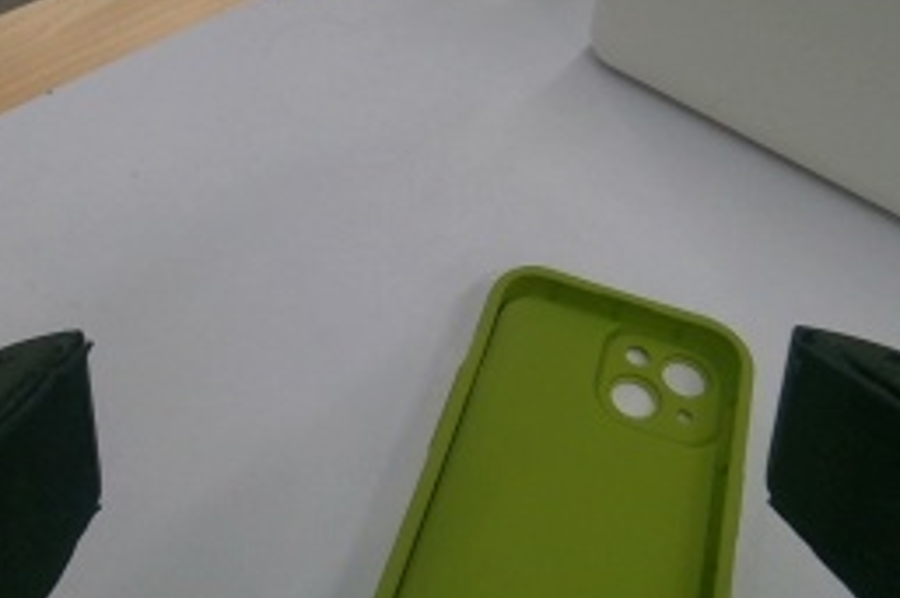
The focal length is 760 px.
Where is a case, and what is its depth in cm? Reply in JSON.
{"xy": [558, 543], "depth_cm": 18.8}
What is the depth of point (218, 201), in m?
0.260
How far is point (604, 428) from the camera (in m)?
0.208
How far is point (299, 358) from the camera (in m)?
0.222
